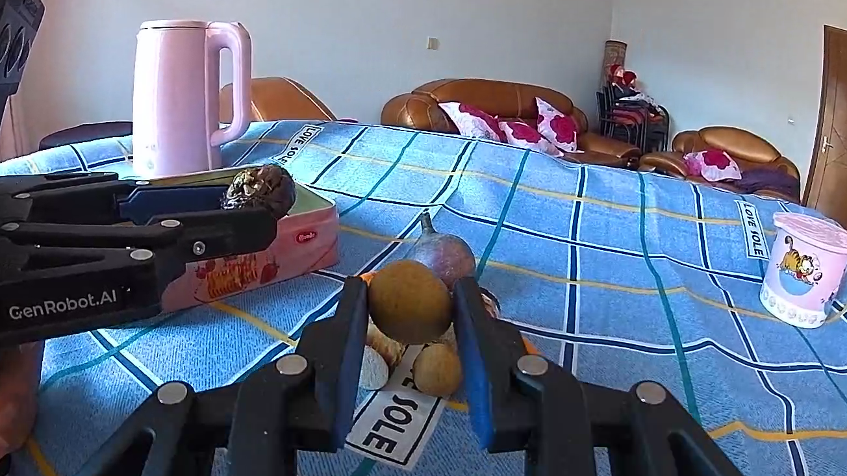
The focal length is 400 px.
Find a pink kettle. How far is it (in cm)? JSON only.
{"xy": [176, 134], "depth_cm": 46.4}
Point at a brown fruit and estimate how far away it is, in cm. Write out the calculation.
Location: (410, 304)
Edge pixels: (377, 271), (440, 335)
Size in pixels = sqrt((440 - 377)**2 + (335 - 271)**2) = 90 px
Real size ~ 2.7 cm
Distance from the camera = focal length * real size / size in pixels = 400 * 2.7 / 90 = 12.0 cm
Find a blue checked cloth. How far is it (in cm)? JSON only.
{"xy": [631, 278], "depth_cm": 29.6}
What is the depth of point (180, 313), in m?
0.218
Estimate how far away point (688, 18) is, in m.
3.154
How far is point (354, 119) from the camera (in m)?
2.699
